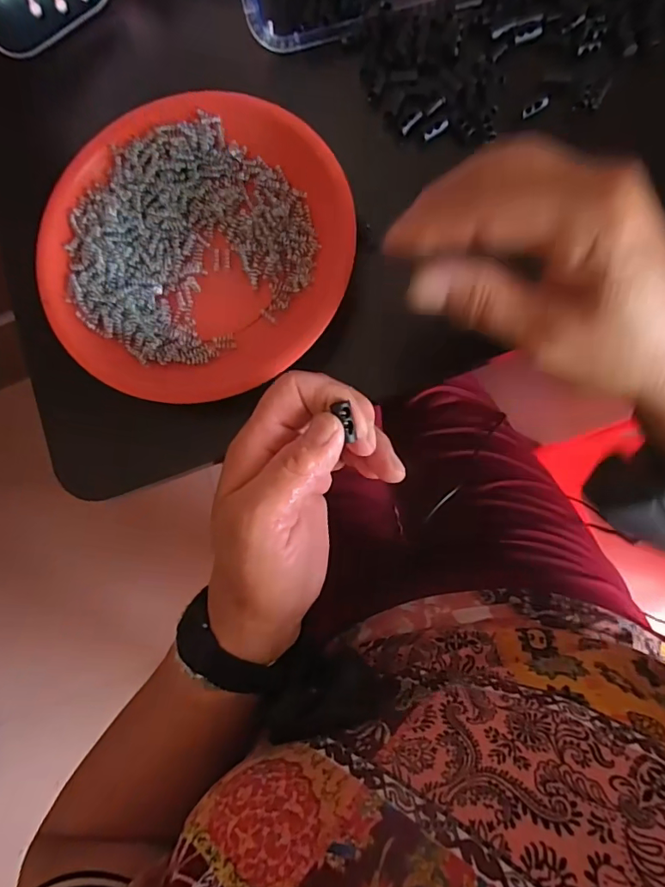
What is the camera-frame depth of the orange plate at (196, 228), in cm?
31.2
